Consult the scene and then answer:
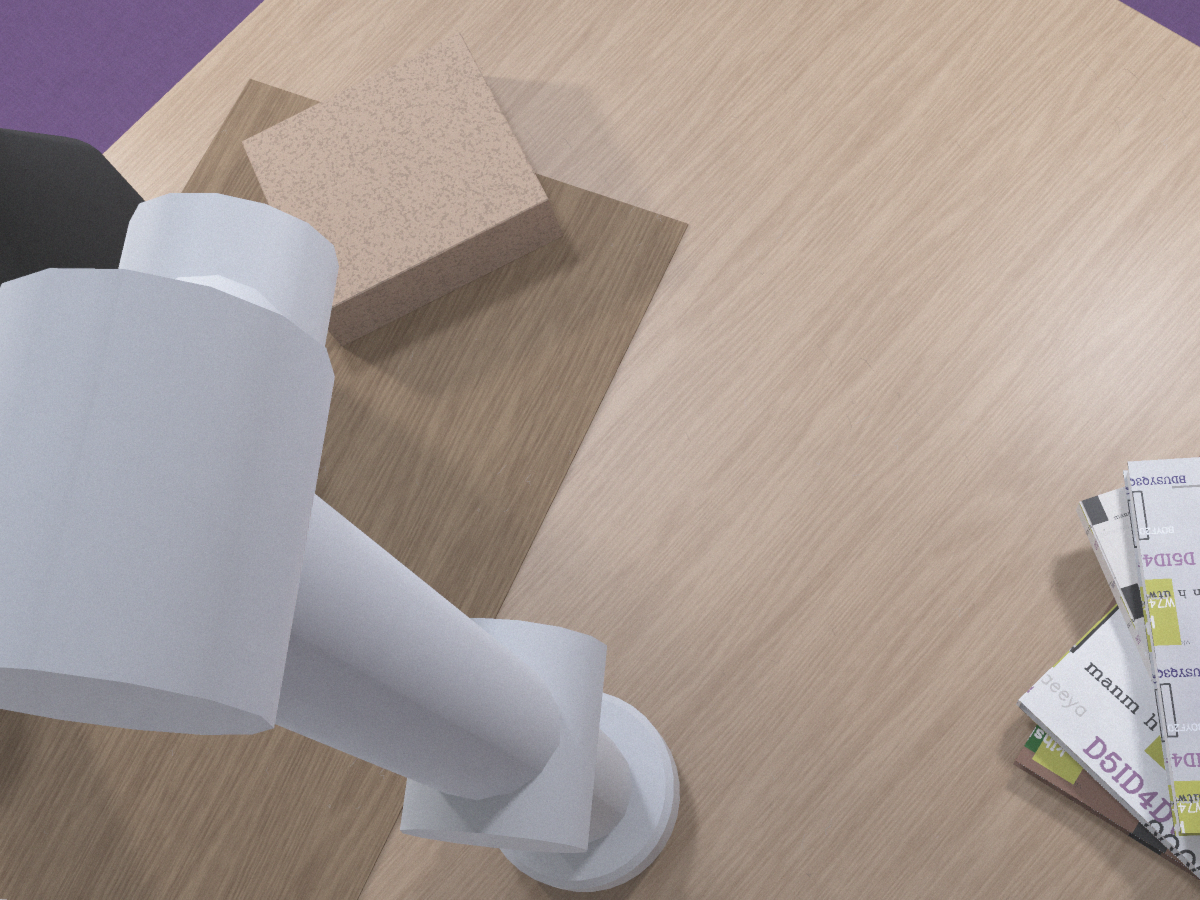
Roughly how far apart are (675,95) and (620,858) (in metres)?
0.496

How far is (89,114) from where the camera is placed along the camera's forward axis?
1.804 metres

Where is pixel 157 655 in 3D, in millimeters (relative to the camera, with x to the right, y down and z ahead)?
(-89, 41, 287)

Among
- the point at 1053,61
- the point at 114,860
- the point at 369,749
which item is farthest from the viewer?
the point at 1053,61

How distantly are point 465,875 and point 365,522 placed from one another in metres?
0.222

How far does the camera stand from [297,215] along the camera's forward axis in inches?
35.88

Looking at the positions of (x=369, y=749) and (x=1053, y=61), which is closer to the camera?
(x=369, y=749)

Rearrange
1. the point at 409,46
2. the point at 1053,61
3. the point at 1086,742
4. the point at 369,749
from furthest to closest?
the point at 409,46 > the point at 1053,61 > the point at 1086,742 > the point at 369,749

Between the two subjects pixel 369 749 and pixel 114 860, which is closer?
pixel 369 749

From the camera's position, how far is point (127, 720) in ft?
1.110

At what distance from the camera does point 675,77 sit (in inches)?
37.68

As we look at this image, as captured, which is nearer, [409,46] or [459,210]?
[459,210]

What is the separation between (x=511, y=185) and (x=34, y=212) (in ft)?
1.006

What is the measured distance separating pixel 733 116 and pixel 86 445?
70.8 cm

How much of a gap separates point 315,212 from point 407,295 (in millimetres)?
79

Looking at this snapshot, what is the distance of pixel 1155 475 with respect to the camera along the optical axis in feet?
2.459

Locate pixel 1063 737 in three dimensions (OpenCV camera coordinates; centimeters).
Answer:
(24.1, 15.0, 74.1)

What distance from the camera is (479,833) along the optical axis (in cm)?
57.0

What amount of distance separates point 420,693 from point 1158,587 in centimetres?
44.7

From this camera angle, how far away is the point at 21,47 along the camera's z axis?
1.862 m

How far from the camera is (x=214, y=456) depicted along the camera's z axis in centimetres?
30.4

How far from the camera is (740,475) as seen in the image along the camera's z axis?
2.793 feet

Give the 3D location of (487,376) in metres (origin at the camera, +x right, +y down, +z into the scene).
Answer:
(-0.071, -0.047, 0.901)
